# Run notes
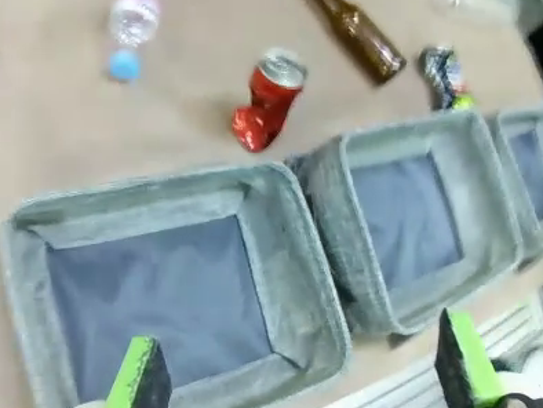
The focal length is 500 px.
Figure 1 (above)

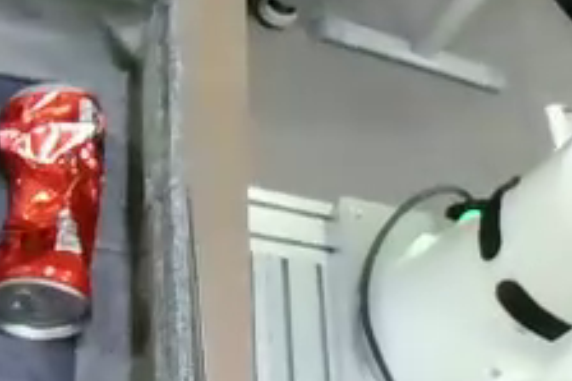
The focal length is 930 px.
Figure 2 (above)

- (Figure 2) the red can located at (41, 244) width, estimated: 4.3cm
